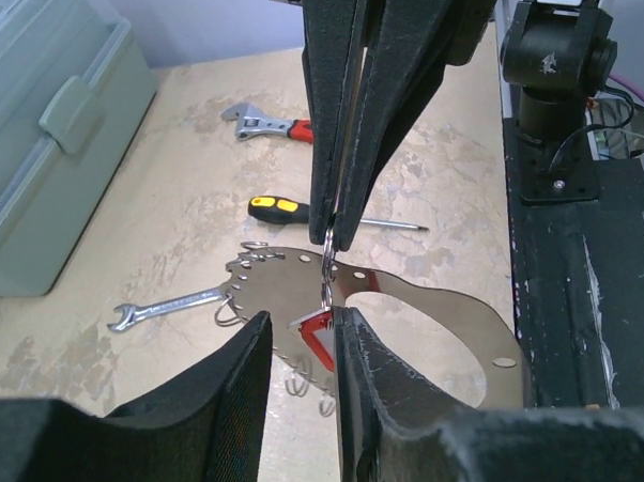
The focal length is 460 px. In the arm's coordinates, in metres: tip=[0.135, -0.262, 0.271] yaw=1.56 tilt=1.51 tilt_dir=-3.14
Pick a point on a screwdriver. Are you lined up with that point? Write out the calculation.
Screwdriver: pixel (274, 210)
Going straight down, the gripper lands at: (414, 476)
Offset right in the picture ~ -0.118 m
Offset up in the picture ~ 0.264 m
Picture right, in the arm's axes = (cos(yaw), sin(yaw)) = (cos(1.56), sin(1.56)) = (0.011, 1.000)
Picture up, in the arm's axes = (-sin(yaw), cos(yaw)) = (-1.000, 0.011)
Move = offset right * picture right + offset up * picture up = -0.118 * (0.011, 1.000) + 0.264 * (-1.000, 0.011) = (-0.265, -0.115) m
Target = tip + move = (0.135, -0.262) + (-0.265, -0.115) = (-0.130, -0.377) m
Distance to move = sqrt((-0.265)**2 + (-0.115)**2) = 0.289 m
Lined up (within 0.02 m)? 0.289 >= 0.02, so no
